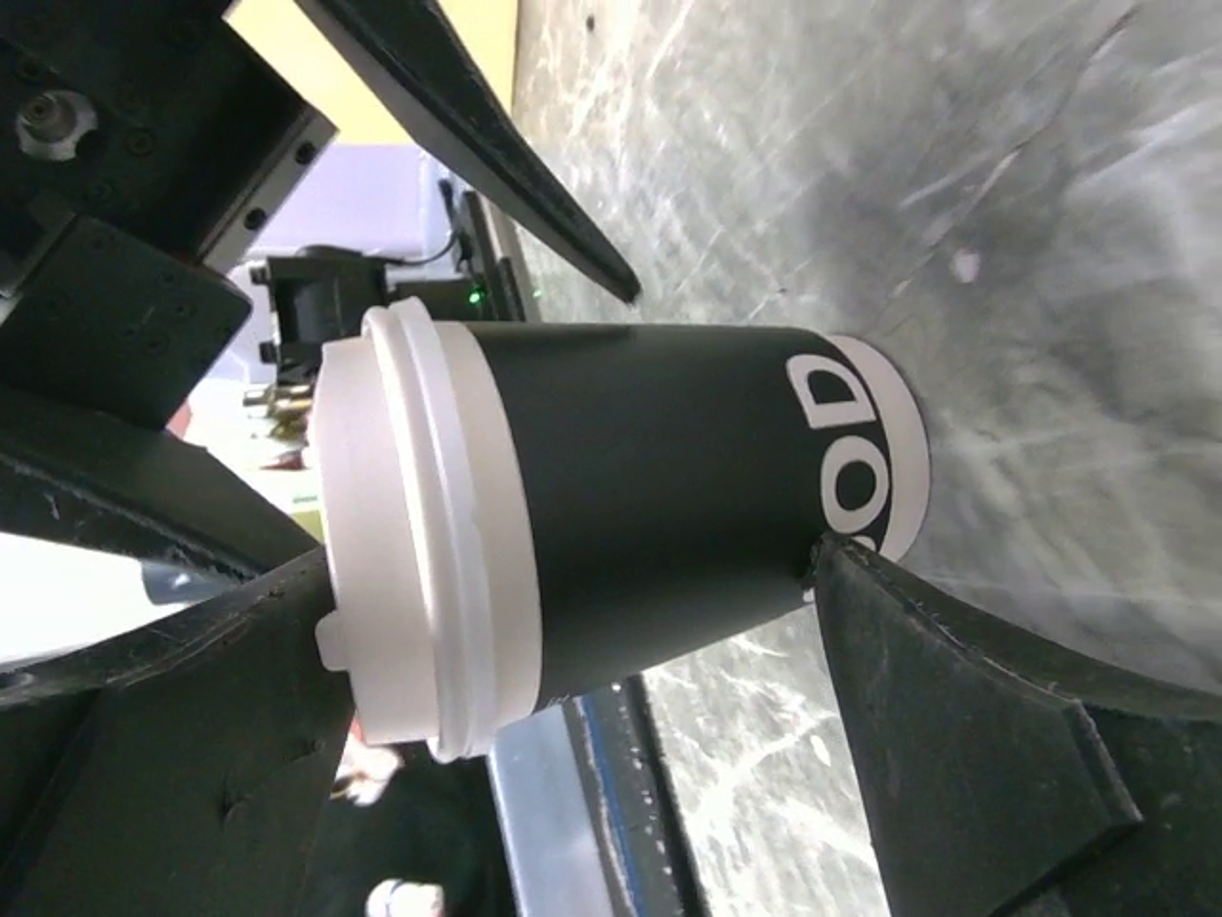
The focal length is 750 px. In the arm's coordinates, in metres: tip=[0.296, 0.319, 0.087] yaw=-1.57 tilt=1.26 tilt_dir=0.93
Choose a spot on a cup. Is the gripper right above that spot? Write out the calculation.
Cup: at (566, 505)
Where the gripper would land: (898, 502)
Gap right in the image ≈ 0.024 m, after correcting for the viewing angle (in raw pixels, the point is left of the landing spot)
Gap up in the image ≈ 0.018 m
Image right, in the arm's axes = (cos(yaw), sin(yaw)) = (cos(-1.57), sin(-1.57)) = (0.001, -1.000)
Image up, in the arm's axes = (-sin(yaw), cos(yaw)) = (1.000, 0.001)
Move = gap right · image right + gap up · image up = 0.024 · (0.001, -1.000) + 0.018 · (1.000, 0.001) = (0.018, -0.024) m
Target = tip + move = (0.296, 0.319) + (0.018, -0.024) = (0.314, 0.295) m
Distance to move = √(0.018² + (-0.024)²) = 0.030 m
Lined up (within 0.02 m)? 0.030 ≥ 0.02, so no
